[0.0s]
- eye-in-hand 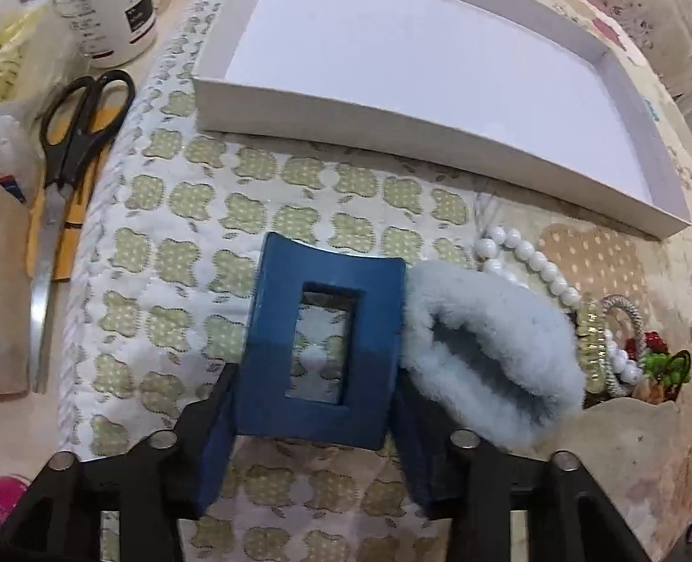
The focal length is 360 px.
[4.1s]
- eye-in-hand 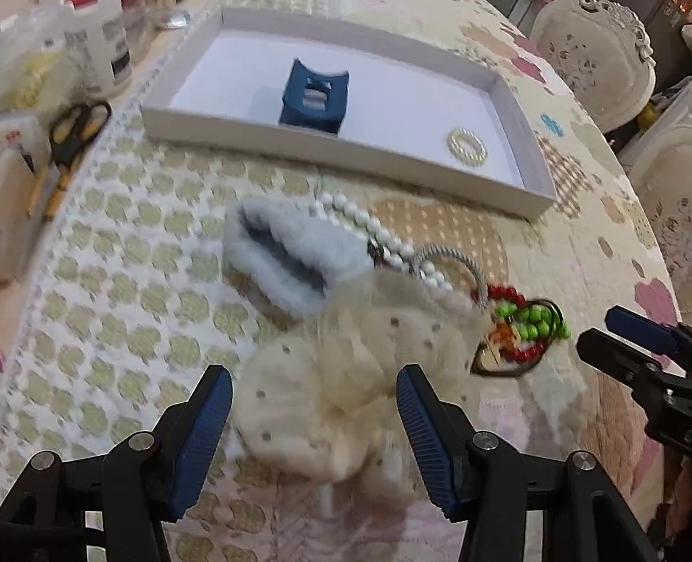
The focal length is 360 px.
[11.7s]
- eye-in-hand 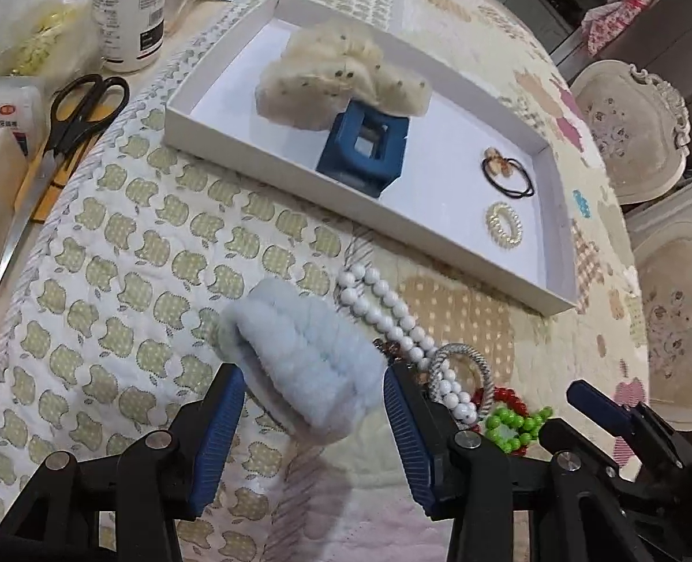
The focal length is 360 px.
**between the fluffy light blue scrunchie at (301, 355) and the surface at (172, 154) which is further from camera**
surface at (172, 154)

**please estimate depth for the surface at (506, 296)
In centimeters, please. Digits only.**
27.0

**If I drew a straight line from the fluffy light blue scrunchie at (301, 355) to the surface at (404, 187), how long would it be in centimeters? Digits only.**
16.0

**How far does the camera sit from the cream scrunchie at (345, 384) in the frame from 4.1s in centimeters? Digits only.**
14.9

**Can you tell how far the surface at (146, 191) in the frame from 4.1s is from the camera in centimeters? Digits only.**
20.4

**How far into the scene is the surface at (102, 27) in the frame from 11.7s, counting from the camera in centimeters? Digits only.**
15.4

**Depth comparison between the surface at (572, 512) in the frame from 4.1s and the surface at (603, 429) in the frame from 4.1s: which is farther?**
surface at (603, 429) in the frame from 4.1s

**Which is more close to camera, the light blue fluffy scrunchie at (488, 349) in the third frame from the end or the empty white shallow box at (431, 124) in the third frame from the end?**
light blue fluffy scrunchie

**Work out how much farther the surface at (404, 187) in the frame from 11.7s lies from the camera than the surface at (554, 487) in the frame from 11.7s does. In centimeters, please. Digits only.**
19.5

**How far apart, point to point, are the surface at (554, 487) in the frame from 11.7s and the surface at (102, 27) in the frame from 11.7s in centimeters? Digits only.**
32.3

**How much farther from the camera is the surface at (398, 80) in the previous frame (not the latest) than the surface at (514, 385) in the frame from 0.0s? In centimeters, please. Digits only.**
21.8

